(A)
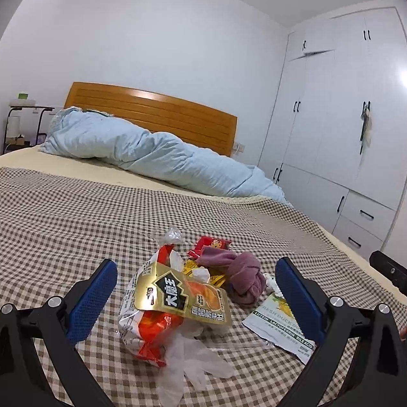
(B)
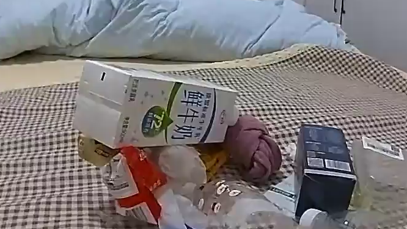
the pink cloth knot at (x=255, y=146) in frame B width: 8.8 cm.
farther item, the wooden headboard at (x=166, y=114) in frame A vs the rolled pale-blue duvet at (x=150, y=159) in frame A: The wooden headboard.
